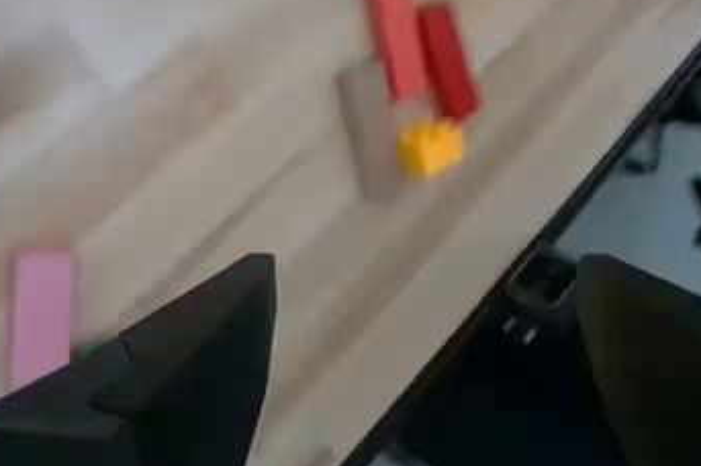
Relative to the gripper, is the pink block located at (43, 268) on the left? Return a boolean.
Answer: True
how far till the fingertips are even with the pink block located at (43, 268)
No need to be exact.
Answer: About 7 in, forward only.
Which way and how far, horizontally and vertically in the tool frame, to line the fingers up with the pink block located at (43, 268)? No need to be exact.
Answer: Go 6 in left and 4 in down.
